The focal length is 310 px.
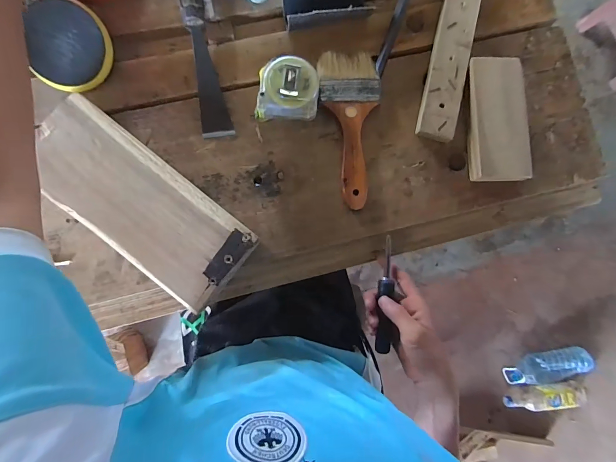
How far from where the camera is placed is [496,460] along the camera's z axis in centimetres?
111.6

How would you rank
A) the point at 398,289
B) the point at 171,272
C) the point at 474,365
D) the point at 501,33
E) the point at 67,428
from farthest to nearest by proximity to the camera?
the point at 474,365 → the point at 501,33 → the point at 398,289 → the point at 171,272 → the point at 67,428

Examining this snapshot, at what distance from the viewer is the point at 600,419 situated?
117.1 cm

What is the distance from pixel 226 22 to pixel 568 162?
44.8 cm

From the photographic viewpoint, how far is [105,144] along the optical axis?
315mm

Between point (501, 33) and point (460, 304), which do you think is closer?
point (501, 33)

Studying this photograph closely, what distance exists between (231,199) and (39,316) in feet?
0.714

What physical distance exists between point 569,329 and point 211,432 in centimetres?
144.7

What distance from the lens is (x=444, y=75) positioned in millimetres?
368

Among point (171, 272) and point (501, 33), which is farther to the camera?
point (501, 33)

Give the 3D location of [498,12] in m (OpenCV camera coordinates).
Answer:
(0.241, -0.277, 0.398)

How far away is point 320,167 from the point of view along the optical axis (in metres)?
0.367

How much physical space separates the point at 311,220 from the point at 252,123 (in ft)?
0.432

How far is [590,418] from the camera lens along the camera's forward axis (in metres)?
1.182

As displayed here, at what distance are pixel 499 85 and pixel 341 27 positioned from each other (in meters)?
0.200

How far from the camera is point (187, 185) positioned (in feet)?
1.041

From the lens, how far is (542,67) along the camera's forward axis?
0.394 metres

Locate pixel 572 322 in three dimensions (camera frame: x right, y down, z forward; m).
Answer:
(1.001, 0.347, 1.194)

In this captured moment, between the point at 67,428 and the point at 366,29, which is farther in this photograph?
the point at 366,29

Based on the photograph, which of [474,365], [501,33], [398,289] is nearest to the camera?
[398,289]

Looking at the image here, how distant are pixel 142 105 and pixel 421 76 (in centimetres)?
33.3

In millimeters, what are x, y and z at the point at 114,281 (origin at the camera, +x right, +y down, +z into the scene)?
(-210, 55, 342)

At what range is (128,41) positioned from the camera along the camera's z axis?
368 mm
